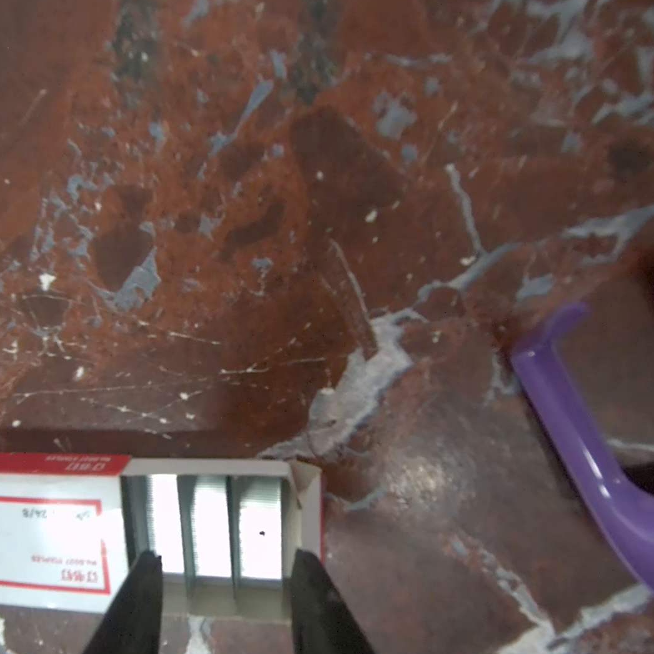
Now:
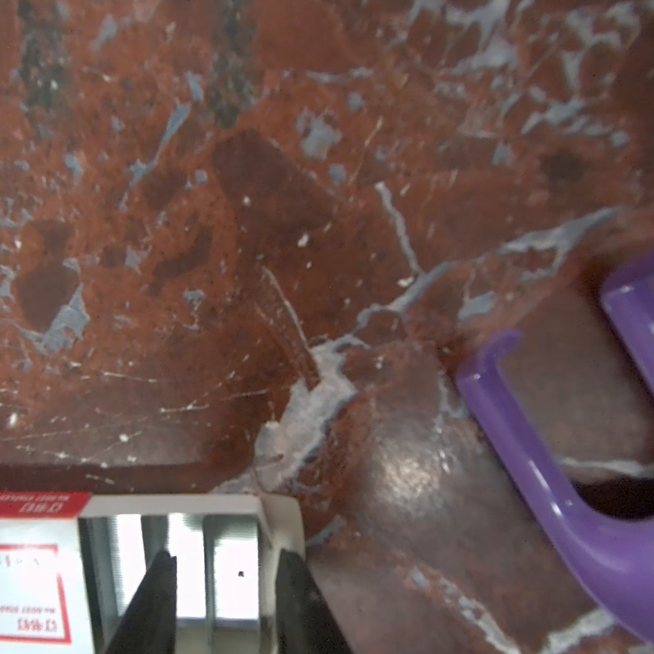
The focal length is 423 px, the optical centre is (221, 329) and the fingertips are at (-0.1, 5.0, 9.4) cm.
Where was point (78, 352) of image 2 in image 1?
[147, 311]
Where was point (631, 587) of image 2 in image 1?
out of view
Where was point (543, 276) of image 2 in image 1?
[602, 261]
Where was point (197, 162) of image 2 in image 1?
[275, 137]
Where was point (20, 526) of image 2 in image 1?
[66, 483]
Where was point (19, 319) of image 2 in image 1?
[92, 277]
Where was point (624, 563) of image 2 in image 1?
out of view
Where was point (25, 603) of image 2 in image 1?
[69, 555]
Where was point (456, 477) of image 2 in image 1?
[501, 451]
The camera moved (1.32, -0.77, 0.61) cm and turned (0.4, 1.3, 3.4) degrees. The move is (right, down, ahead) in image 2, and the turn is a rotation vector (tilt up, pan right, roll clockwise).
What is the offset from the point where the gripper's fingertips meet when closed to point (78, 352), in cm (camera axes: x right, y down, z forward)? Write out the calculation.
Match in image 1: (147, 311)
Lens distortion: small
Corrected for the turn = (147, 311) rotated by (-0.4, -1.3, -3.4) degrees = (136, 319)
Parallax in x = 136 - 78 = 58 px
Pixels from centre = 136 - 221 = -85 px
Depth = (focal length × move right - pixels from centre × move ahead) / parallax = (423 × 1.32 - (-85) × 0.61) / 58 = (558.36 - (-51.85)) / 58 = 610.21 / 58 = 10.5 cm
Right of the camera = (x - centre x) × depth / focal length = (78 - 221) × 10.5 / 423 = -3.5 cm
Down from the camera = (y - centre y) × depth / focal length = (352 - 329) × 10.5 / 423 = 0.6 cm
Offset = (right, down, depth) - fingertips = (-3.5, 0.6, 10.5) - (-0.1, 5.0, 9.4) = (-3.4, -4.4, 1.1) cm
Would closing now pinch that exact spot? no
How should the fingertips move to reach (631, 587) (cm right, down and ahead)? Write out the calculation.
Match in image 1: out of view, so can't triangulate
Depth ≈ 8.8 cm
Right of the camera ≈ 8.6 cm
Down from the camera ≈ 5.0 cm
Offset = (right, down, depth) - fingertips = (8.6, 5.0, 8.8) - (-0.1, 5.0, 9.4) = (8.7, 0.0, -0.6) cm
Would closing now pinch that exact spot? no
